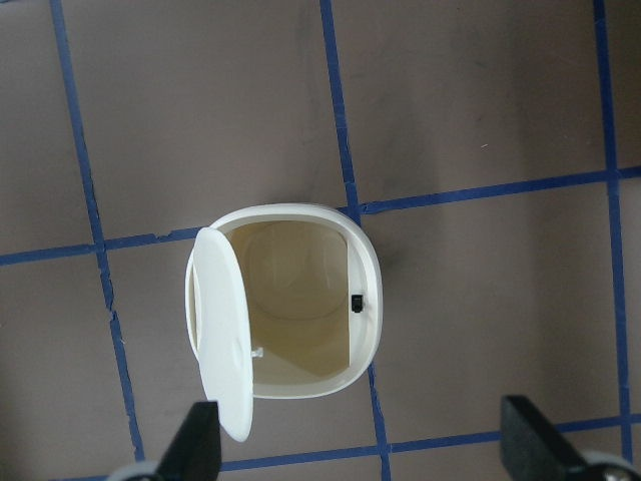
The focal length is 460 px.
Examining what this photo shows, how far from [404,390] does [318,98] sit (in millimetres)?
289

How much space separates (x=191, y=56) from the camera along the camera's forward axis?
1.369 ft

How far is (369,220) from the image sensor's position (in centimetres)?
43.2

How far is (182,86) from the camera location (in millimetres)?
421

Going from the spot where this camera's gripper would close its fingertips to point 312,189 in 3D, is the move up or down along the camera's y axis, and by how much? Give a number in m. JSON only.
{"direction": "up", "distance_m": 0.104}

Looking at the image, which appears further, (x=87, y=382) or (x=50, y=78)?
(x=87, y=382)

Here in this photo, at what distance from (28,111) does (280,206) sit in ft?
0.963

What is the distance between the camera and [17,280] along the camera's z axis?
0.444 meters

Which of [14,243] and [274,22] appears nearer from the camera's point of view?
[274,22]

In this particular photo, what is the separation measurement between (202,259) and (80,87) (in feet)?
0.805

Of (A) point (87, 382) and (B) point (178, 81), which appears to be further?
(A) point (87, 382)

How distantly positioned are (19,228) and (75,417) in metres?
0.195

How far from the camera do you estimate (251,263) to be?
43.3 cm

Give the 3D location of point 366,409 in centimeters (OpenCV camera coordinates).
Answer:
(3.9, 16.9, 45.5)

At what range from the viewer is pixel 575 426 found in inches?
17.77

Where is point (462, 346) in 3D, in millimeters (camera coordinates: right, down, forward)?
(130, 104, 444)

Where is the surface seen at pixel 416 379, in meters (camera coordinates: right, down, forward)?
(0.087, 0.138, 0.450)

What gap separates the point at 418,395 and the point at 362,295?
0.200 metres

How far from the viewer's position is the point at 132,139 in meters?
0.428

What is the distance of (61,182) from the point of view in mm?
433

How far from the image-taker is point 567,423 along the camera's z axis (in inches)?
17.76

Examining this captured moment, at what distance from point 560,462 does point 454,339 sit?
0.343 m

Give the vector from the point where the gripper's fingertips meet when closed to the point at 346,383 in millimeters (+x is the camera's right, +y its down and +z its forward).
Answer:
(2, 37, 150)

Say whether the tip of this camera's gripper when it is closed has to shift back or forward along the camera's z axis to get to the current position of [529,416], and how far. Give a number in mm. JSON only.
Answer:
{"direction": "back", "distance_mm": 30}

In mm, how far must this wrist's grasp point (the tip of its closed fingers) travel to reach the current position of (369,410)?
317
